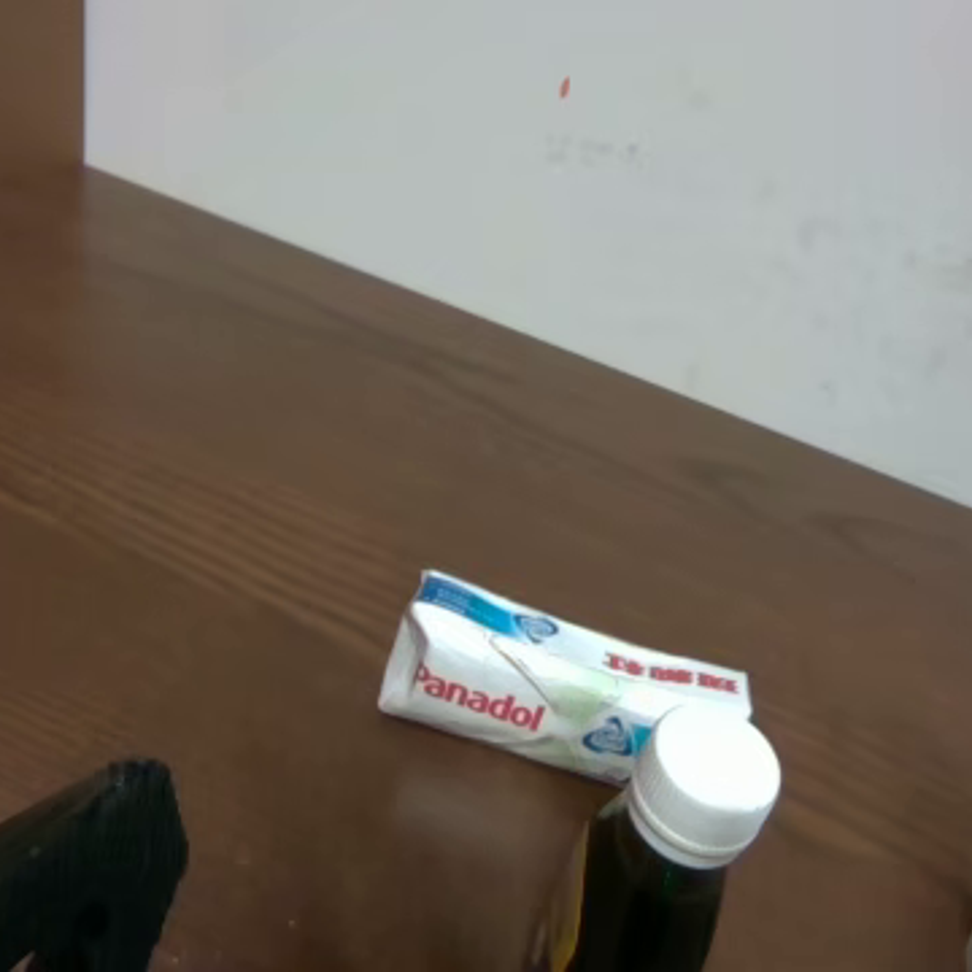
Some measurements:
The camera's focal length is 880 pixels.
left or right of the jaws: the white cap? right
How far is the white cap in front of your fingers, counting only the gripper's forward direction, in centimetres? 6.6
